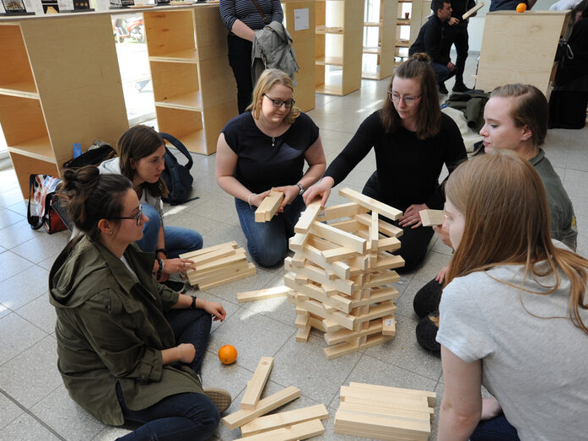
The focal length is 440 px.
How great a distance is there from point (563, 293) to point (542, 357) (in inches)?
6.6

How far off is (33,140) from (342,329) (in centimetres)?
334

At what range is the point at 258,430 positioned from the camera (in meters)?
1.80

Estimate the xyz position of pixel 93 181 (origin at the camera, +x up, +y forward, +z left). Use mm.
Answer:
(144, 1614, 747)

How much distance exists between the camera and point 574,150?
4963 millimetres

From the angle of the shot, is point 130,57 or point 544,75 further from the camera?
point 130,57

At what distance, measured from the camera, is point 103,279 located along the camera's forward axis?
1559 mm

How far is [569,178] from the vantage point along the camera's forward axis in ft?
13.9

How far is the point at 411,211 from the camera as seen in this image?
2855 mm

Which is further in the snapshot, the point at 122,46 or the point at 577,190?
the point at 122,46

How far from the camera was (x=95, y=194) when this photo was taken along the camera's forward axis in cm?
159

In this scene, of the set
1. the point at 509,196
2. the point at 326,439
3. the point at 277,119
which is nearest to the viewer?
the point at 509,196

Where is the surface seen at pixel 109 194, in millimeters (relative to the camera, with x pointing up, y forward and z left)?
(97, 1610, 685)

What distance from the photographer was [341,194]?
7.87ft

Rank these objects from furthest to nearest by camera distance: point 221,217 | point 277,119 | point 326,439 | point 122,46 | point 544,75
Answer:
point 122,46, point 544,75, point 221,217, point 277,119, point 326,439

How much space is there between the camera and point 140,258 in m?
1.89

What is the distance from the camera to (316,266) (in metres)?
2.19

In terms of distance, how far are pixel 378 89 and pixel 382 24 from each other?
1.22 metres

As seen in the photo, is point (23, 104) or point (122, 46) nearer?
point (23, 104)

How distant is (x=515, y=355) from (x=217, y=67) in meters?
4.47

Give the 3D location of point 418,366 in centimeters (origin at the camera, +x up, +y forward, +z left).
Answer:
(-71, 215, -61)

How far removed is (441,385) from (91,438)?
1541mm

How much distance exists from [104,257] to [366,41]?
11057 mm
